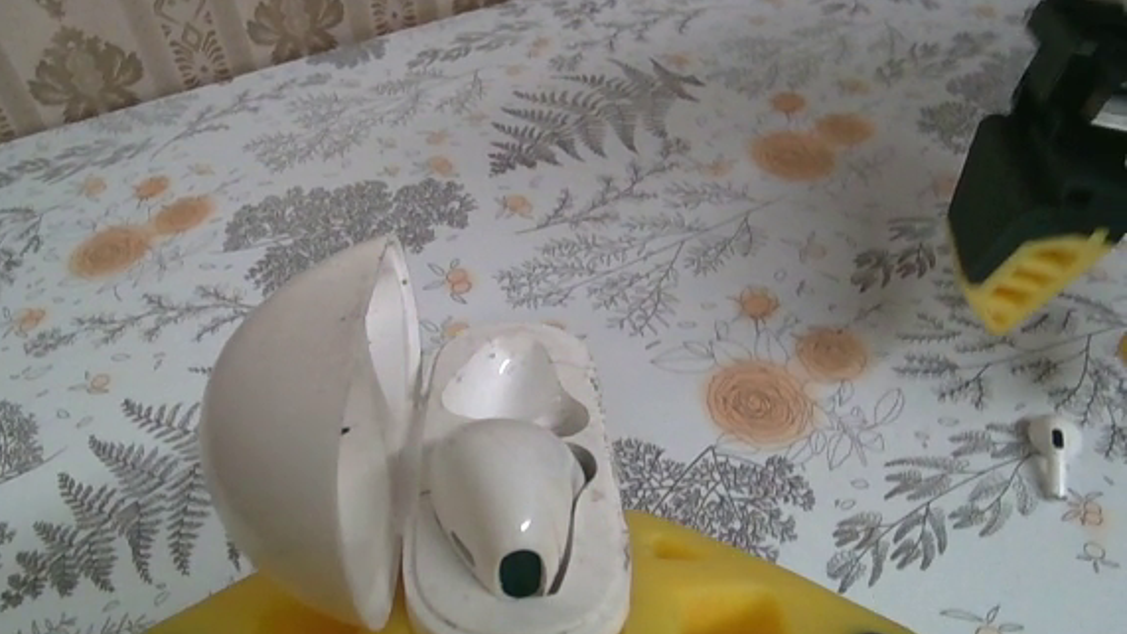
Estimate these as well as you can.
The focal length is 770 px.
Going straight from the charging case at 326,411 to the earbud at 506,478 covers 0.6 inches.
The width of the earbud at 506,478 is 0.5 inches.
